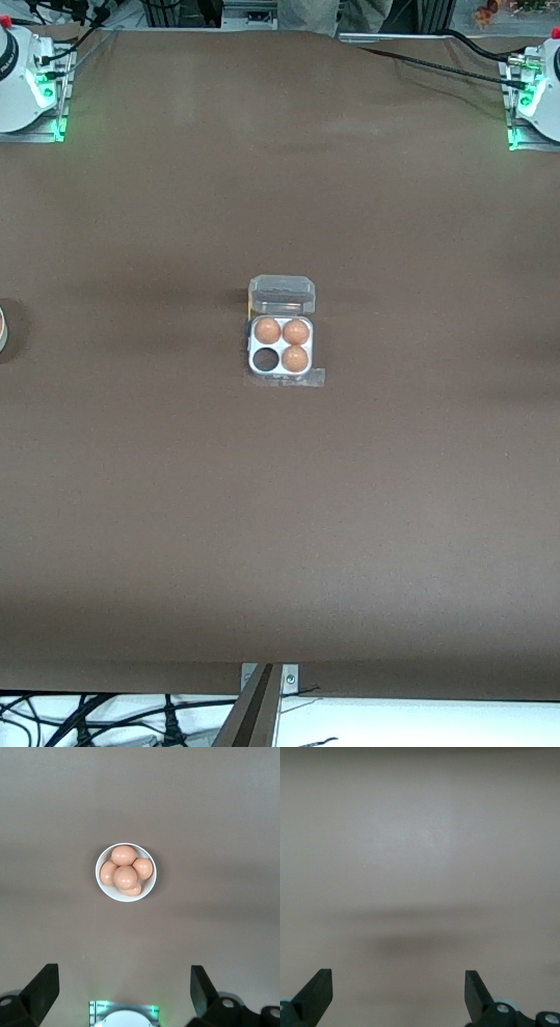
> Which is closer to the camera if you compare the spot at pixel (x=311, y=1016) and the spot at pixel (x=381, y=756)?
the spot at pixel (x=311, y=1016)
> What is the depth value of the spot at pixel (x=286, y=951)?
58.1 centimetres
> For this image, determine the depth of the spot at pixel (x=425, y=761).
54.8 centimetres
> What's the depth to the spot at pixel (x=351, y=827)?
55.7 centimetres
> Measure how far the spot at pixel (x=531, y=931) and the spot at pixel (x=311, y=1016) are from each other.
59.3 centimetres
